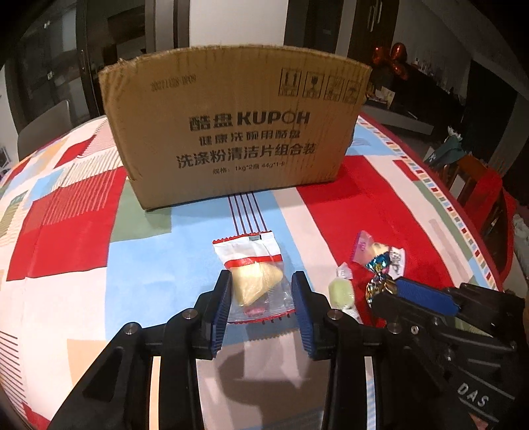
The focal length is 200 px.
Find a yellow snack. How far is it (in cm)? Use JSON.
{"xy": [254, 279], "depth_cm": 11.7}
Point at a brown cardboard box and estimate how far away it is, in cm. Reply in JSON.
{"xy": [210, 121], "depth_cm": 14.1}
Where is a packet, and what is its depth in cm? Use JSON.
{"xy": [252, 257], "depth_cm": 12.8}
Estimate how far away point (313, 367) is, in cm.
12.0
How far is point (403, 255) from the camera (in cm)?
17.5
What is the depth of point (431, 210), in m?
0.241
